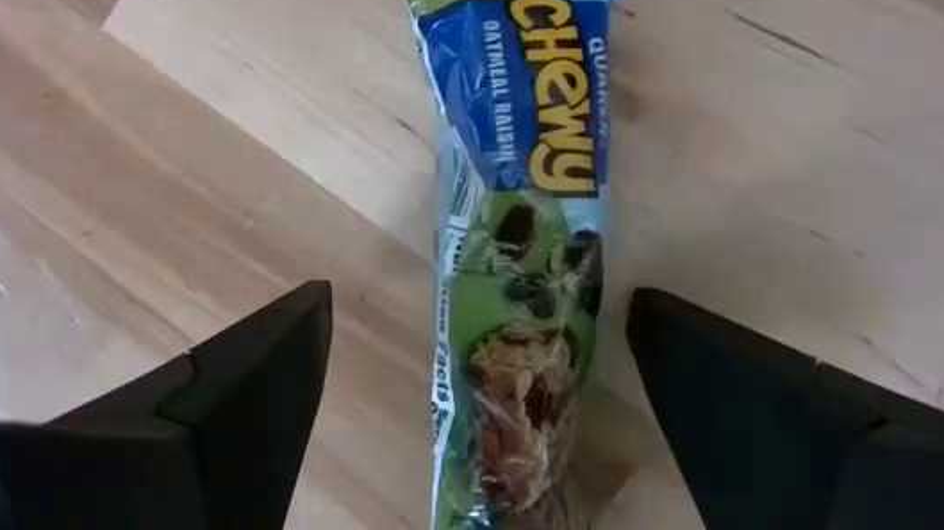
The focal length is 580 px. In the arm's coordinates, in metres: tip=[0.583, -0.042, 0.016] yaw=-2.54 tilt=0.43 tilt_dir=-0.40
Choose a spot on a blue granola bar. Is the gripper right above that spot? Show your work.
Blue granola bar: at (521, 227)
Spot straight below the gripper: (497, 314)
Offset right in the picture ≈ 0.007 m
Offset up in the picture ≈ 0.017 m
Picture right, in the arm's axes = (cos(yaw), sin(yaw)) = (cos(-2.54), sin(-2.54)) = (-0.824, -0.566)
Picture up, in the arm's axes = (-sin(yaw), cos(yaw)) = (0.566, -0.824)
Move = offset right × picture right + offset up × picture up = 0.007 × (-0.824, -0.566) + 0.017 × (0.566, -0.824) = (0.004, -0.018) m
Target = tip + move = (0.583, -0.042) + (0.004, -0.018) = (0.587, -0.060) m
Length of the move = √(0.004² + (-0.018)²) = 0.018 m
Lined up (within 0.02 m)? 0.018 < 0.02, so yes
